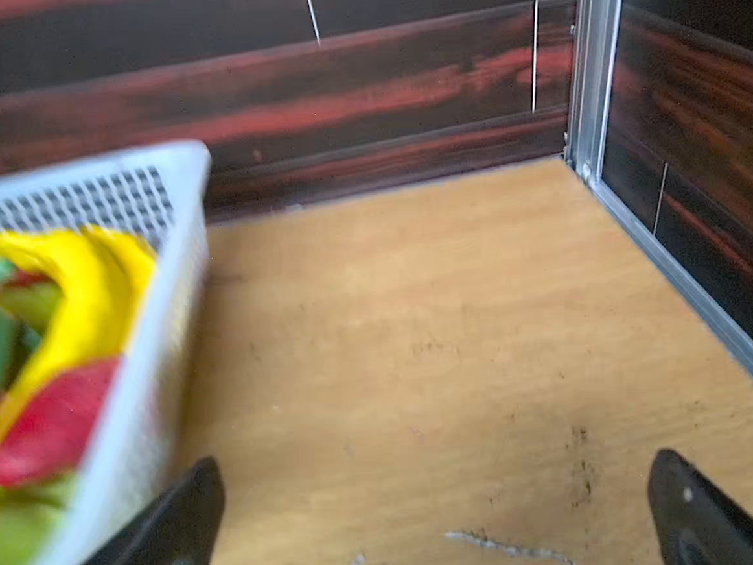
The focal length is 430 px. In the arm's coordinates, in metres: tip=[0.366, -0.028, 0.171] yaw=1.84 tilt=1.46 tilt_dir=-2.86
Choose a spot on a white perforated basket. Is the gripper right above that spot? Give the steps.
White perforated basket: at (173, 260)
Spot straight below the gripper: below the image
Error right in the image ≈ -0.152 m
Error up in the image ≈ 0.150 m
Image right, in the arm's axes = (cos(yaw), sin(yaw)) = (cos(1.84), sin(1.84)) = (-0.266, 0.964)
Image up, in the arm's axes = (-sin(yaw), cos(yaw)) = (-0.964, -0.266)
Move = error right * image right + error up * image up = -0.152 * (-0.266, 0.964) + 0.150 * (-0.964, -0.266) = (-0.104, -0.186) m
Target = tip + move = (0.366, -0.028) + (-0.104, -0.186) = (0.262, -0.214) m
Length of the move = sqrt((-0.104)^2 + (-0.186)^2) = 0.213 m
Lined up (within 0.02 m)? 0.213 >= 0.02, so no
